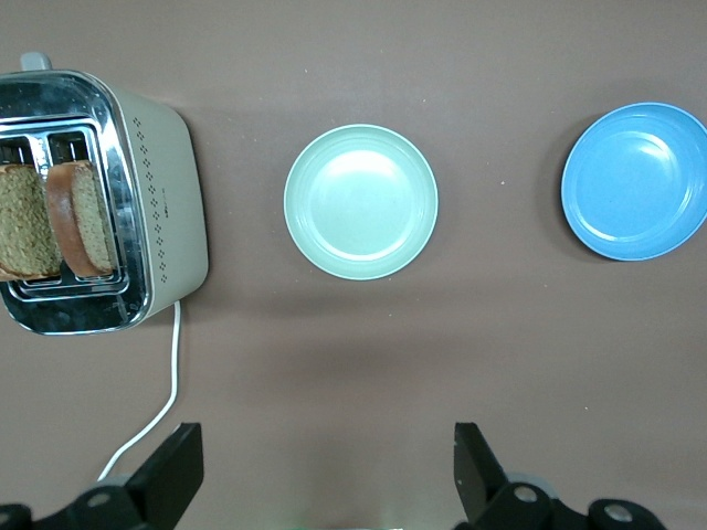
Operator: Teleop check — nudging the hand 59 centimeters forward, would it still be short of the mint-green plate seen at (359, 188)? (yes/no)
Robot: No
Operator: Teleop check — nudging the hand 20 centimeters forward, would it still be short of the toaster? (yes/no)
Robot: Yes
Operator: Teleop check — nudging the hand 30 centimeters forward, would it still be short of the bread seen at (74, 201)? (yes/no)
Robot: No
